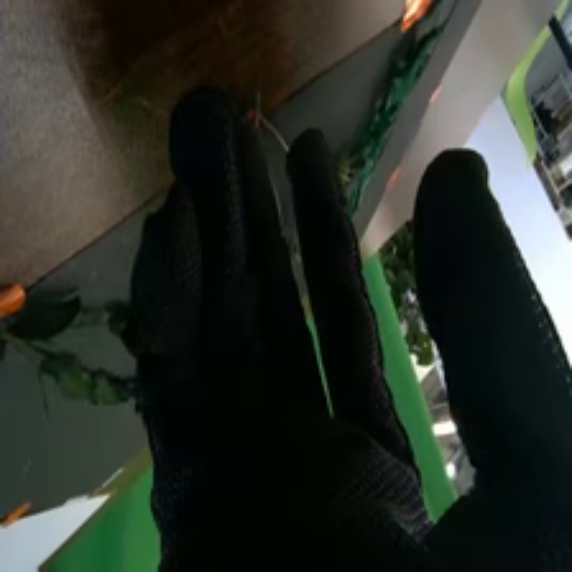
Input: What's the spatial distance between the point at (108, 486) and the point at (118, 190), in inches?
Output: 14.9 in
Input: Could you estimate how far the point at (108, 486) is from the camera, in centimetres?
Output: 39.7 cm
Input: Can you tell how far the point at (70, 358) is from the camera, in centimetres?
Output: 16.0 cm
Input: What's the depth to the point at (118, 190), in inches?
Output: 4.6 in
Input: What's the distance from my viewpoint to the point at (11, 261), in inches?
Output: 4.1 in
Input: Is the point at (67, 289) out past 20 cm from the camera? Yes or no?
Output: No
